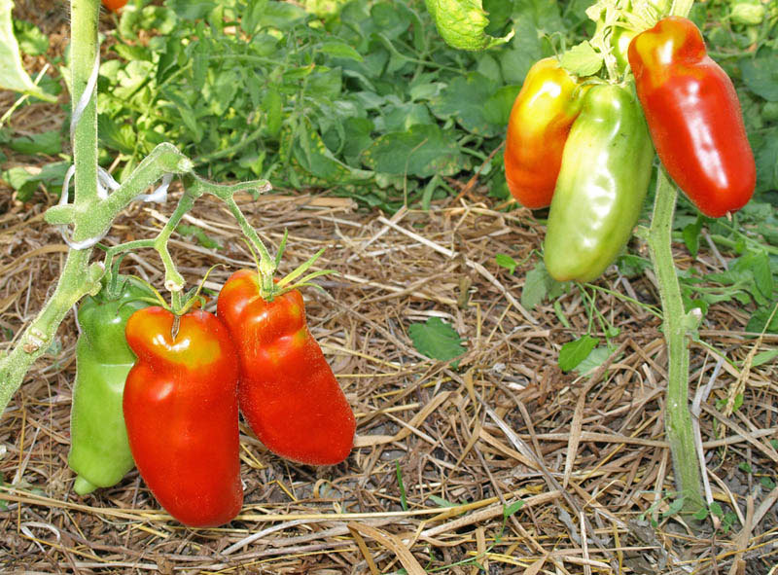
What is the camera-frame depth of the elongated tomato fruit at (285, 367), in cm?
54.6
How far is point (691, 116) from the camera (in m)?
0.49
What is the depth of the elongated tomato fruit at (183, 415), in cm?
52.6
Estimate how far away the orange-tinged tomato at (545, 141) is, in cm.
56.2
